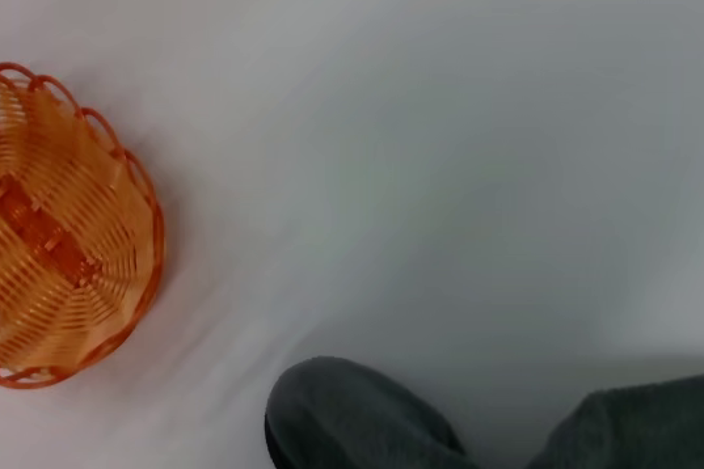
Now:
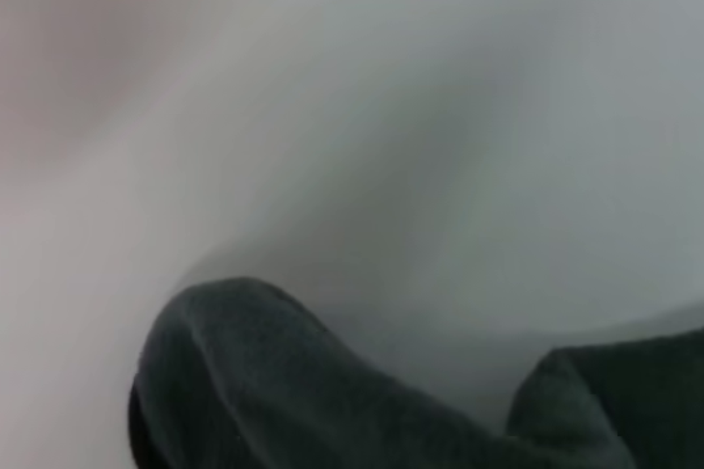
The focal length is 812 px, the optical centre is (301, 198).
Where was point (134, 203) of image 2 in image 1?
[254, 296]
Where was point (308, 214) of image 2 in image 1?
[368, 301]
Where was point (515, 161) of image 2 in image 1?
[508, 263]
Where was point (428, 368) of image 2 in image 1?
[451, 405]
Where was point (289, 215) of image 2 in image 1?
[355, 302]
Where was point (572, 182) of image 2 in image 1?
[548, 276]
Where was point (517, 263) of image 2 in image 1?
[511, 333]
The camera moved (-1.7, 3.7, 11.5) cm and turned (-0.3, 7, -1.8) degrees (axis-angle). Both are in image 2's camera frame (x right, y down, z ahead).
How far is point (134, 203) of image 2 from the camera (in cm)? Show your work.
Same point in image 1: (254, 296)
Lens distortion: small
Without the rotation = (254, 296) rotated by (0.3, -7, 1.8) degrees = (150, 290)
Parallax in y = 290 − 203 = 87 px
Pixels from centre = 290 − 198 = 92 px
Depth = (focal length × move down − pixels from centre × move ahead) / parallax = (812 × 3.7 − 92 × 11.5) / 87 = (3004.4 − 1058) / 87 = 1946.4 / 87 = 22.4 cm
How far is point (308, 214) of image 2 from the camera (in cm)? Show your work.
Same point in image 1: (368, 301)
Lens distortion: small
Without the rotation = (368, 301) rotated by (0.3, -7, 1.8) degrees = (265, 297)
Parallax in y = 297 − 214 = 83 px
Pixels from centre = 297 − 198 = 99 px
Depth = (focal length × move down − pixels from centre × move ahead) / parallax = (812 × 3.7 − 99 × 11.5) / 83 = (3004.4 − 1138.5) / 83 = 1865.9 / 83 = 22.5 cm
